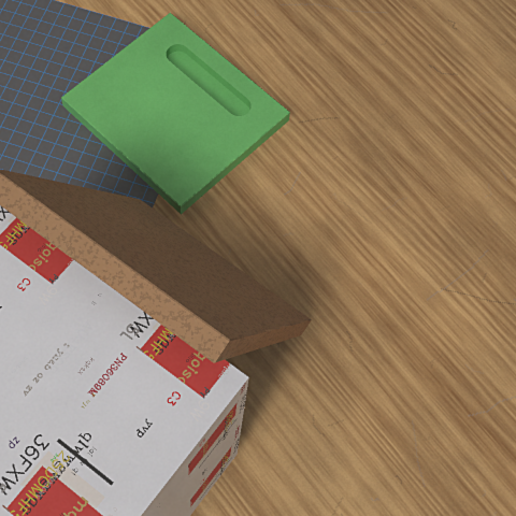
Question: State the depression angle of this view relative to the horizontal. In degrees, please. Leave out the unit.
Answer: 66

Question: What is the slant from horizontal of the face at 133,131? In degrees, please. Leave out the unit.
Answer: 0

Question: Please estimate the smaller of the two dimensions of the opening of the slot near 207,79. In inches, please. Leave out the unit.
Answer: 0.5

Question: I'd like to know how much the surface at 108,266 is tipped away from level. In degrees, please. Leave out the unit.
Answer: 28

